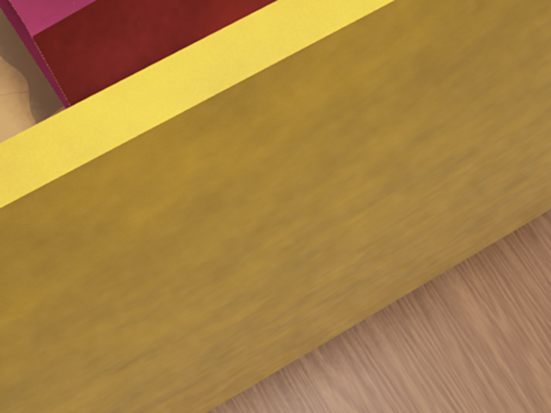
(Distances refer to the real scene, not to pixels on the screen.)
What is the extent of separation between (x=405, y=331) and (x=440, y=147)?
892 mm

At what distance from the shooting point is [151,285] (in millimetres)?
455

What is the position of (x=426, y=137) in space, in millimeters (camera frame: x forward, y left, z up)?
(494, -89, 41)

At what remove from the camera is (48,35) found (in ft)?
1.549

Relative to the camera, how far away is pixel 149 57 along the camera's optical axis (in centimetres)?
56.2

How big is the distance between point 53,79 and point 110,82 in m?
0.219

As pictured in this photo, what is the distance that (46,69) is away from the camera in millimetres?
760

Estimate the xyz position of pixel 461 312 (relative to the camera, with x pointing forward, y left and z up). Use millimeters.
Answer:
(1400, -310, -177)

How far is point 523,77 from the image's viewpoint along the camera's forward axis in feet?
1.611

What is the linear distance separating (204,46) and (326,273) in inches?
18.87

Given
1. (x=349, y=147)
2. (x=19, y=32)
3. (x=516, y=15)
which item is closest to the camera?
(x=516, y=15)

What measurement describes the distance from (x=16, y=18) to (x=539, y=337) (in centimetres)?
99.3

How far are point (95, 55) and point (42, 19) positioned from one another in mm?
57

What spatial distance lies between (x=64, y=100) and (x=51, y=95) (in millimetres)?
17

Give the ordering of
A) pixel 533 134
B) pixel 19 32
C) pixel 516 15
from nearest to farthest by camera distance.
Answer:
pixel 516 15 < pixel 533 134 < pixel 19 32

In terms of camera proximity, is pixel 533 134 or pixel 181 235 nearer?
pixel 181 235

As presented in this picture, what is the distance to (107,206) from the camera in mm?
316

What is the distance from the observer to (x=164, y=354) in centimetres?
66.6

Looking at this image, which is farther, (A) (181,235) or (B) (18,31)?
(B) (18,31)

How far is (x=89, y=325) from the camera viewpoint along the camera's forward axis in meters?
0.460

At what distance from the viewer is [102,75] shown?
54.5 cm

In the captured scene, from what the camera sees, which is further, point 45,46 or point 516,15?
point 45,46

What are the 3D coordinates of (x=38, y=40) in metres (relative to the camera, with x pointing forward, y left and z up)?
(0.470, 0.133, 0.093)
